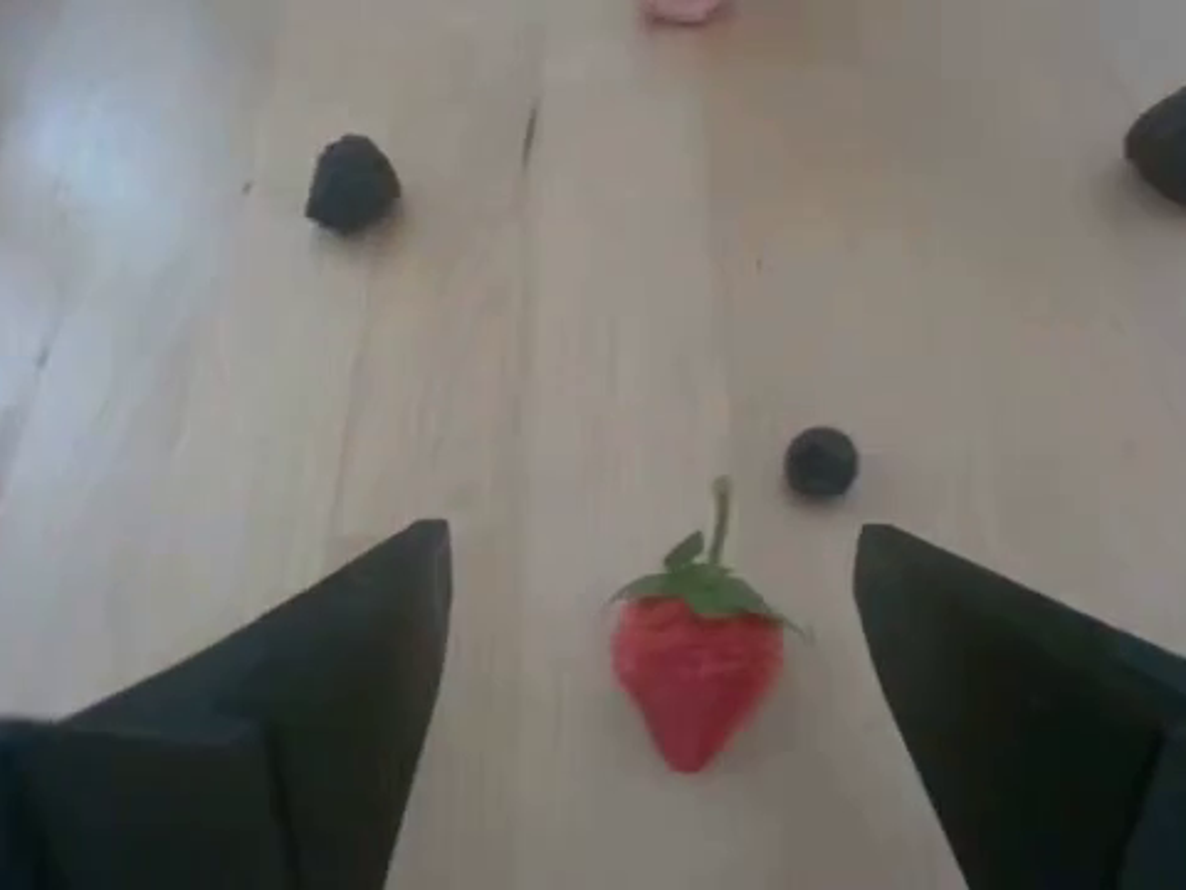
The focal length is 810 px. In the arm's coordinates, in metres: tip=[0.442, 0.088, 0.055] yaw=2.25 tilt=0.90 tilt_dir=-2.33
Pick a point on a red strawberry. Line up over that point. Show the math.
Red strawberry: pixel (698, 673)
Going straight down, the gripper lands at: (682, 648)
Error right in the picture ≈ 0.002 m
Error up in the picture ≈ -0.004 m
Picture right, in the arm's axes = (cos(yaw), sin(yaw)) = (cos(2.25), sin(2.25)) = (-0.628, 0.778)
Picture up, in the arm's axes = (-sin(yaw), cos(yaw)) = (-0.778, -0.628)
Move = error right × picture right + error up × picture up = 0.002 × (-0.628, 0.778) + (-0.004) × (-0.778, -0.628) = (0.002, 0.004) m
Goal = tip + move = (0.442, 0.088) + (0.002, 0.004) = (0.444, 0.092) m
Length of the move = √(0.002² + 0.004²) = 0.004 m
Lined up before the move (within 0.02 m)? 0.004 < 0.02, so yes
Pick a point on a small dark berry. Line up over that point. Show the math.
Small dark berry: pixel (821, 463)
Going straight down, the gripper lands at: (682, 648)
Error right in the picture ≈ 0.030 m
Error up in the picture ≈ 0.042 m
Picture right, in the arm's axes = (cos(yaw), sin(yaw)) = (cos(2.25), sin(2.25)) = (-0.628, 0.778)
Picture up, in the arm's axes = (-sin(yaw), cos(yaw)) = (-0.778, -0.628)
Move = error right × picture right + error up × picture up = 0.030 × (-0.628, 0.778) + 0.042 × (-0.778, -0.628) = (-0.052, -0.003) m
Goal = tip + move = (0.442, 0.088) + (-0.052, -0.003) = (0.390, 0.085) m
Length of the move = √((-0.052)² + (-0.003)²) = 0.052 m
Lined up before the move (within 0.02 m)? 0.052 ≥ 0.02, so no
